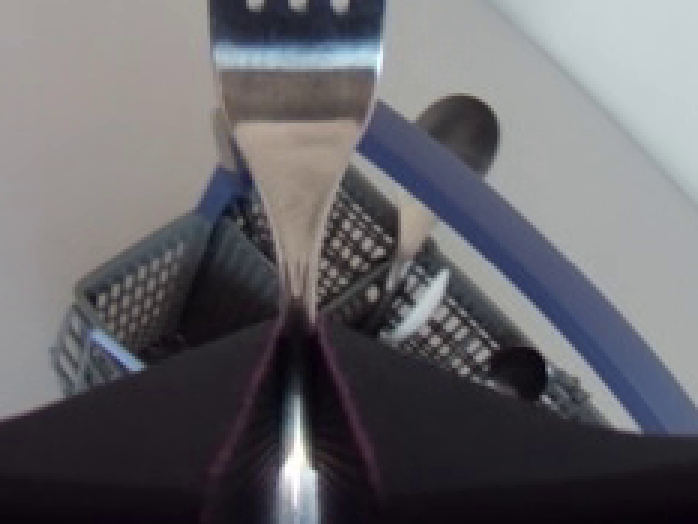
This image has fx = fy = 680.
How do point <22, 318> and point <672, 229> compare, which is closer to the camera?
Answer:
point <22, 318>
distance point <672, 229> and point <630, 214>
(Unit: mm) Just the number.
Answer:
57
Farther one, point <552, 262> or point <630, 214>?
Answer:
point <630, 214>
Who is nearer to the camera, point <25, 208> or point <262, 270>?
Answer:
point <262, 270>
